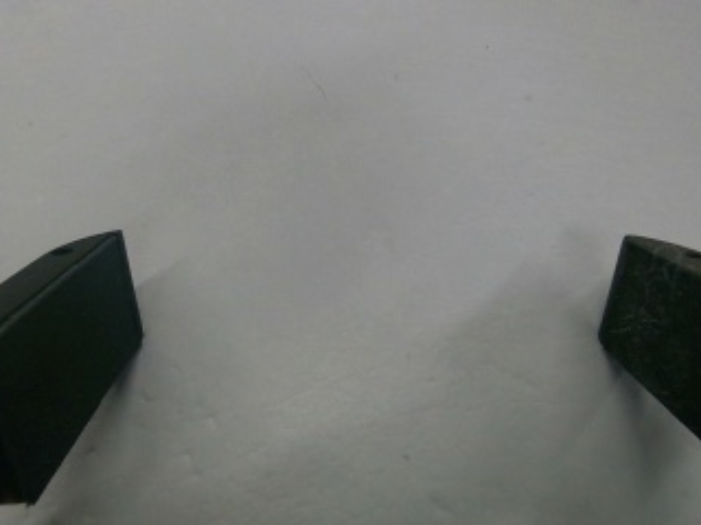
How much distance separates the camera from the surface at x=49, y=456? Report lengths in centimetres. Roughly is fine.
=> 7
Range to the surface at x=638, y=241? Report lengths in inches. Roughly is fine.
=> 4
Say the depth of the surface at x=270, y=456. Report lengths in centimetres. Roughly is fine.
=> 12
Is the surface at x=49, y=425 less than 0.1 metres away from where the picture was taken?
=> yep
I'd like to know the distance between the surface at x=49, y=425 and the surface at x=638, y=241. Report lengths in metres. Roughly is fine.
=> 0.11
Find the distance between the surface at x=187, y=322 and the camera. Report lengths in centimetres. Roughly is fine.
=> 13
